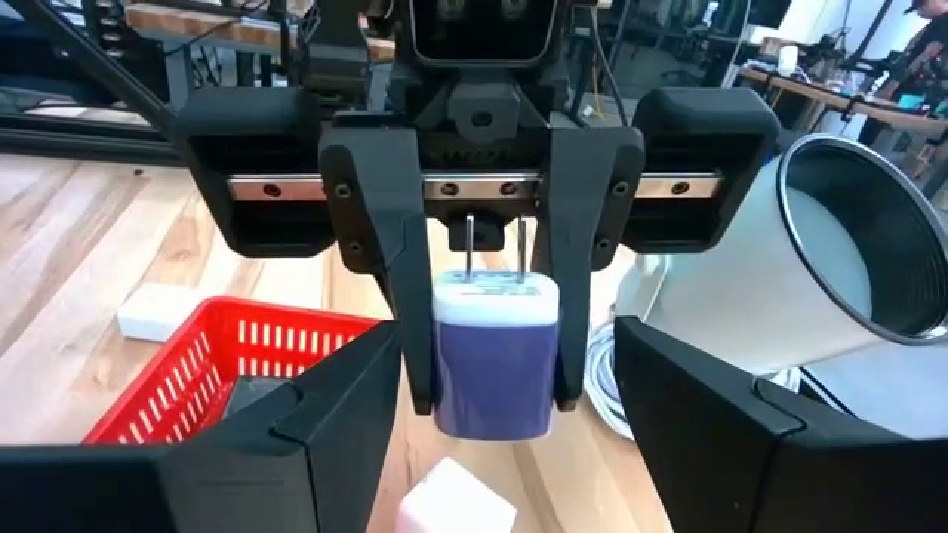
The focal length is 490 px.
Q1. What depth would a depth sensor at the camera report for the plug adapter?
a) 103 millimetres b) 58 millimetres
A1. a) 103 millimetres

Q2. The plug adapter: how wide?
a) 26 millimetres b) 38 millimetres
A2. a) 26 millimetres

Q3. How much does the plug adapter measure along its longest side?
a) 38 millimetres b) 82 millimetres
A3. a) 38 millimetres

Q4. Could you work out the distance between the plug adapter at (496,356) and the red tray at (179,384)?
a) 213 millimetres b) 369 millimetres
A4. a) 213 millimetres

